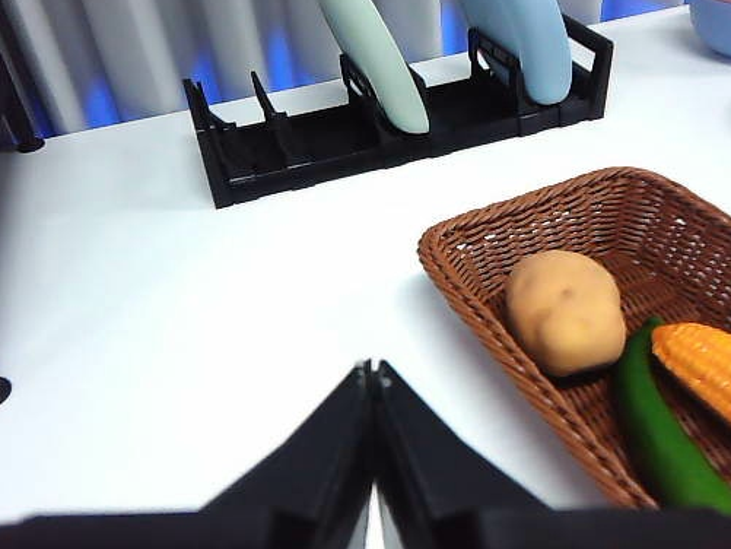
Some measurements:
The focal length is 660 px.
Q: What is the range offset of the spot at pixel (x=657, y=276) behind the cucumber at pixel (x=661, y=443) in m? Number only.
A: 0.137
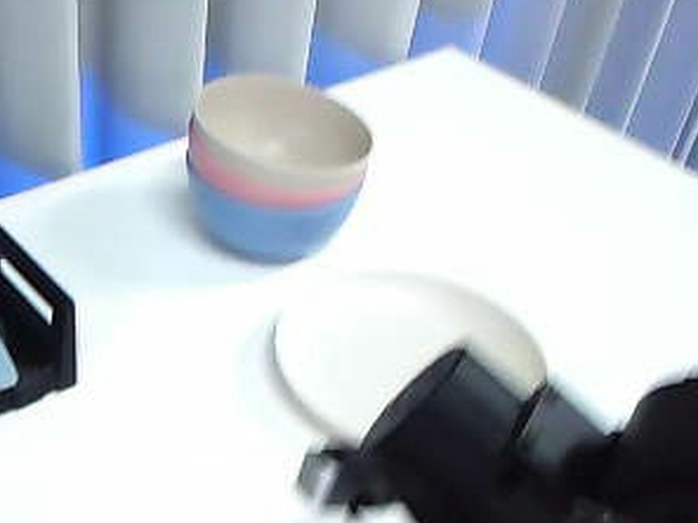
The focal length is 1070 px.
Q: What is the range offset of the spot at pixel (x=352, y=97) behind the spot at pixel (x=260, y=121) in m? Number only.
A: 0.251
